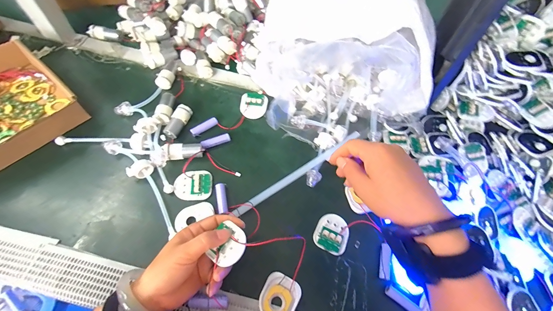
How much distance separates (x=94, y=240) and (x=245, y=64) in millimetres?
396

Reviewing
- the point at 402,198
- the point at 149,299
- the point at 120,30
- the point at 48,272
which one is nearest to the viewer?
the point at 402,198

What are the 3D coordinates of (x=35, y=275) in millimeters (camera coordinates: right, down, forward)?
(-310, 154, 320)

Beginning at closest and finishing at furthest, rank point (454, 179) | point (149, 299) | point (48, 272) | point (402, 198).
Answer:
point (402, 198) < point (149, 299) < point (48, 272) < point (454, 179)

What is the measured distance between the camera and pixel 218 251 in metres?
0.305

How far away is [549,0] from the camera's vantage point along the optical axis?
450mm

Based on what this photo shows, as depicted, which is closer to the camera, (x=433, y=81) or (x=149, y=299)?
(x=149, y=299)

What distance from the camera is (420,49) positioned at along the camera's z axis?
432 millimetres

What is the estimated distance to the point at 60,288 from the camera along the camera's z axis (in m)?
0.319

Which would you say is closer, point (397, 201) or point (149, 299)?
point (397, 201)

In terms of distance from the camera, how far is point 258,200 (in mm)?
394

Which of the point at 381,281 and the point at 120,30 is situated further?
the point at 120,30

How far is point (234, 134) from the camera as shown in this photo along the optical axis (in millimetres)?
460

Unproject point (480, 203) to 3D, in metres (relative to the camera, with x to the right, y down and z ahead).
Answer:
(0.323, 0.077, 0.394)

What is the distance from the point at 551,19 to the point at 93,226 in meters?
0.851

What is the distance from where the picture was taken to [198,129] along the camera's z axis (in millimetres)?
450

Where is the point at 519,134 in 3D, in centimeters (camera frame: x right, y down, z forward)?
(45.9, -3.9, 47.1)

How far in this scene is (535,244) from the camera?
0.407 metres

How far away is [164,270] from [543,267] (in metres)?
0.557

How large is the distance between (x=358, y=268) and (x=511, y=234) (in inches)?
10.62

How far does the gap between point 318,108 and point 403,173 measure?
0.805 ft

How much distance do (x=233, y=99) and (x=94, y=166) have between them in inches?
10.42

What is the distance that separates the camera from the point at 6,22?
1.806 feet
